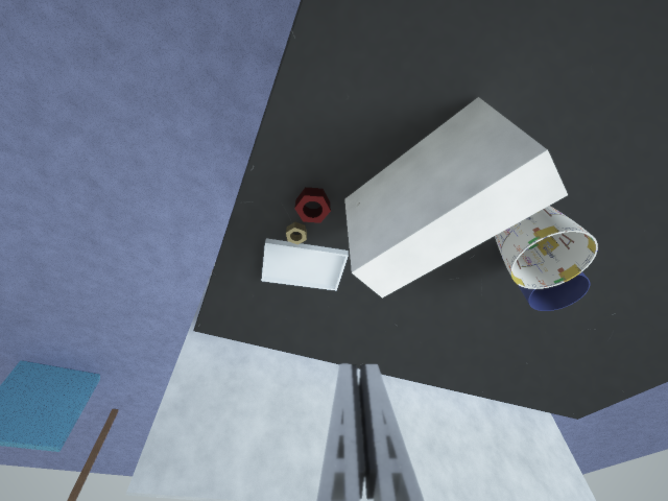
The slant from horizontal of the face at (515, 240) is 84 deg.
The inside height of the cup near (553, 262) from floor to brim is 3.9 in.
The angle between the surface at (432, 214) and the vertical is 1 deg.
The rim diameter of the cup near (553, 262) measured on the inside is 3.2 in.
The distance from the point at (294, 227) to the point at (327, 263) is 3.4 in.
